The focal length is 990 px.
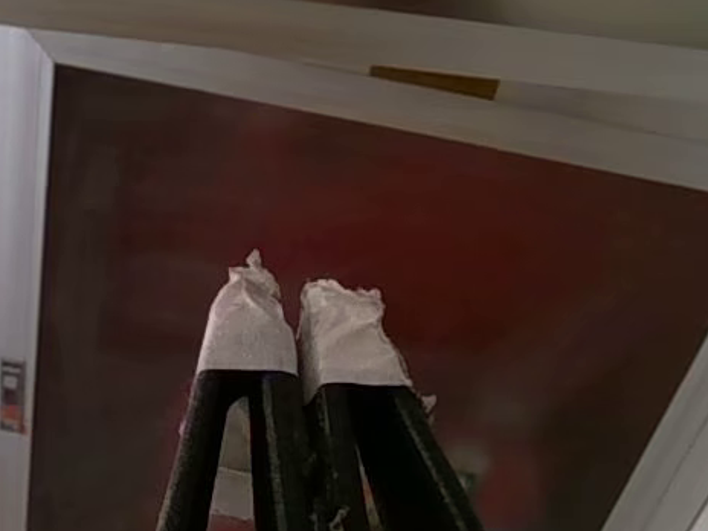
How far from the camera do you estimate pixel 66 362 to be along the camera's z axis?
87.4 cm

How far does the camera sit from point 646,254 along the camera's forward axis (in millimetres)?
803

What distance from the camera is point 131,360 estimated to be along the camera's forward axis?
0.871 m

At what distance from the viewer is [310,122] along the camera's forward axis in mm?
756

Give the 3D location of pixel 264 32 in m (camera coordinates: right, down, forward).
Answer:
(-0.057, -0.141, 0.615)

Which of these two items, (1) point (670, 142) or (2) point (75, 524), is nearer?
(1) point (670, 142)

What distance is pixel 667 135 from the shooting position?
2.479ft

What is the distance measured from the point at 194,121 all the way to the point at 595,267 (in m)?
0.333

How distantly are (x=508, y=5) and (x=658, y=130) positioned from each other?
0.464 feet

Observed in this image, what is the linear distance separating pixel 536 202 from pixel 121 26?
348mm

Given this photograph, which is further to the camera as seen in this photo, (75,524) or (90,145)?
(75,524)

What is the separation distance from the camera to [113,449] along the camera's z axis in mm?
925

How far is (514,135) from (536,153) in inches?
0.89

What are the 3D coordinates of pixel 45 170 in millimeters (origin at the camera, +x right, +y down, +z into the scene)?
(-250, -77, 779)

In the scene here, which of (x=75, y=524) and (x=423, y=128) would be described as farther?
(x=75, y=524)

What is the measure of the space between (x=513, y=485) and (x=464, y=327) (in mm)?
180

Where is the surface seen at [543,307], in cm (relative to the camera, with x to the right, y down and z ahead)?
(14.9, 3.6, 83.0)

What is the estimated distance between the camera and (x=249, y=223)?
0.799 metres

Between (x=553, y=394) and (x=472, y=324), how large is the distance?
0.099 meters

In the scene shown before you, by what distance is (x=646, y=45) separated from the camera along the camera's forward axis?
700mm

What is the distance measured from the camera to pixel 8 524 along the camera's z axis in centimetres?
97.8
